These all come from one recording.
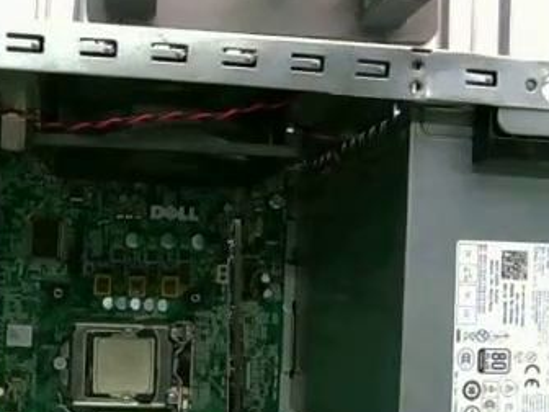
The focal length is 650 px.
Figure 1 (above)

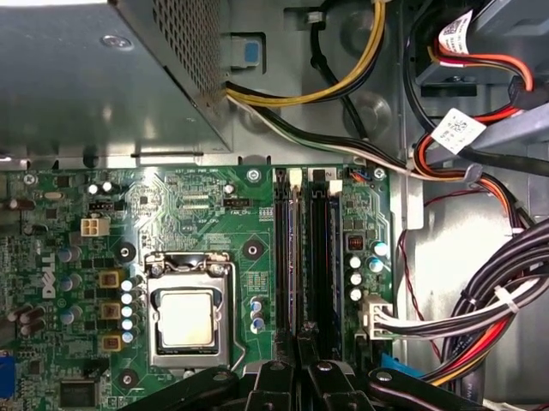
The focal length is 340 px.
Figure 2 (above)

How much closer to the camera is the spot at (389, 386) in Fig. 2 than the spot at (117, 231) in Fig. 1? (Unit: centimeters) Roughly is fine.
25
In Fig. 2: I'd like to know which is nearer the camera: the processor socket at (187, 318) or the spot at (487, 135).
spot at (487, 135)
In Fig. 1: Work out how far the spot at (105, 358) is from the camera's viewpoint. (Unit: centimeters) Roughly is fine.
33
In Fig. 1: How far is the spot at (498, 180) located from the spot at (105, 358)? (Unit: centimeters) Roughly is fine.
21
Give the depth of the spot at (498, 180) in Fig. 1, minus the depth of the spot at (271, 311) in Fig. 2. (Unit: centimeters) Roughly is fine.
5
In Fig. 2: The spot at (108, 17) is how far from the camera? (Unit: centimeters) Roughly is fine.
6
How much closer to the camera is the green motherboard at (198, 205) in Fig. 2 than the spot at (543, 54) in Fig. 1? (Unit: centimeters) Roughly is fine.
23
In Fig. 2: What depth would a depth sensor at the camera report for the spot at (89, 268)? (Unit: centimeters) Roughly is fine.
20
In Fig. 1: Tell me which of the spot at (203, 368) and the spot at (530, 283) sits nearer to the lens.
spot at (530, 283)
